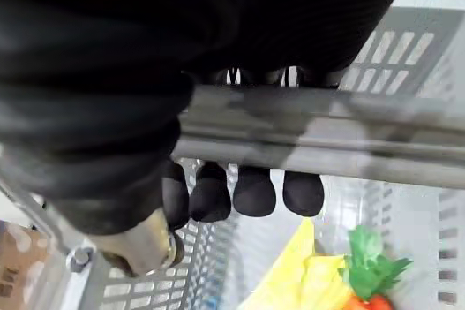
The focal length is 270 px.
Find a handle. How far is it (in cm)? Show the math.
Location: (429, 142)
Endpoints: (336, 175), (344, 92)
Size in pixels = sqrt((344 - 336)^2 + (175 - 92)^2) = 83 px
True size ≈ 2.6 cm
Distance = focal length * true size / size in pixels = 270 * 2.6 / 83 = 8.5 cm
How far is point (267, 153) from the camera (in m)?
0.09
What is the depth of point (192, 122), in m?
0.09
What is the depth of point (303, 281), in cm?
28.0
